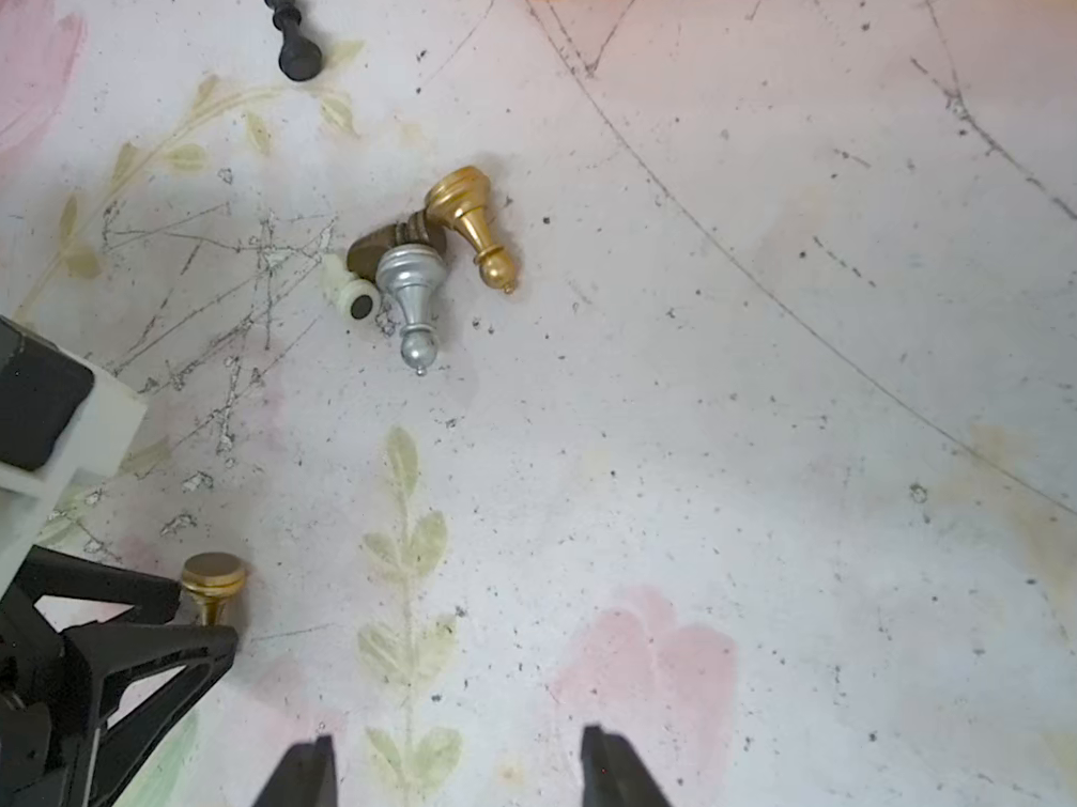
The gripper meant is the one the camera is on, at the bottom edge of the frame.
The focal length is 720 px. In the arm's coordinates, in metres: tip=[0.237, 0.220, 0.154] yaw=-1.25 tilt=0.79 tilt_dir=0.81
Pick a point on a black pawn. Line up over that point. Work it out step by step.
Black pawn: pixel (303, 55)
Spot straight below the gripper: (649, 642)
Gap right in the picture ≈ -0.125 m
Gap up in the picture ≈ 0.211 m
Picture right, in the arm's axes = (cos(yaw), sin(yaw)) = (cos(-1.25), sin(-1.25)) = (0.315, -0.949)
Picture up, in the arm's axes = (-sin(yaw), cos(yaw)) = (0.949, 0.315)
Move = gap right × picture right + gap up × picture up = -0.125 × (0.315, -0.949) + 0.211 × (0.949, 0.315) = (0.161, 0.185) m
Target = tip + move = (0.237, 0.220) + (0.161, 0.185) = (0.398, 0.405) m
Distance to move = √(0.161² + 0.185²) = 0.245 m
Lined up already (within 0.02 m)? 0.245 ≥ 0.02, so no
